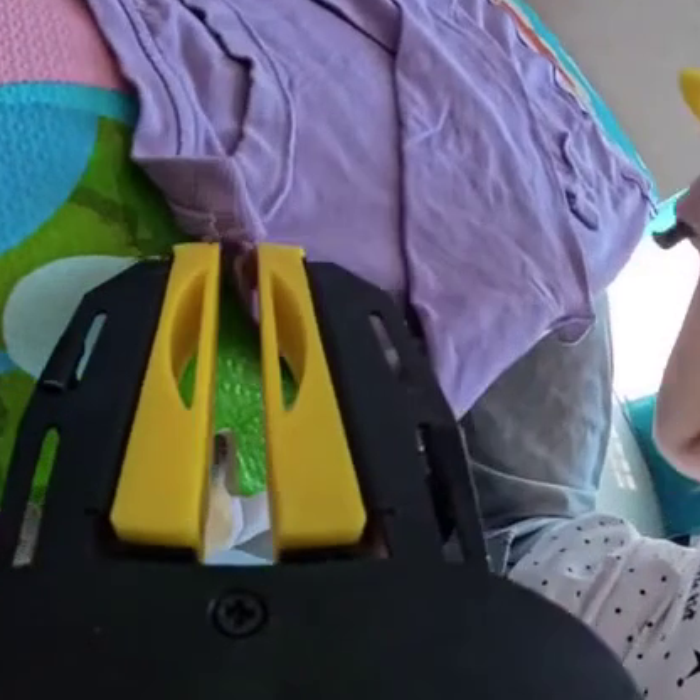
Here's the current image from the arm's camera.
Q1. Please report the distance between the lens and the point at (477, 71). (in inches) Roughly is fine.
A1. 18 in

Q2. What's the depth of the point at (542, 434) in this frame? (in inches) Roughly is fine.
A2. 27 in

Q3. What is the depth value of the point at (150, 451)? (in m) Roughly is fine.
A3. 0.07 m

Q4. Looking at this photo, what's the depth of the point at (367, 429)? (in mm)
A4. 81 mm

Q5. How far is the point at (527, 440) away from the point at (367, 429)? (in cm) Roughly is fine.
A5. 67 cm

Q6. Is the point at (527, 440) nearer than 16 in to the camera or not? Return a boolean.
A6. false

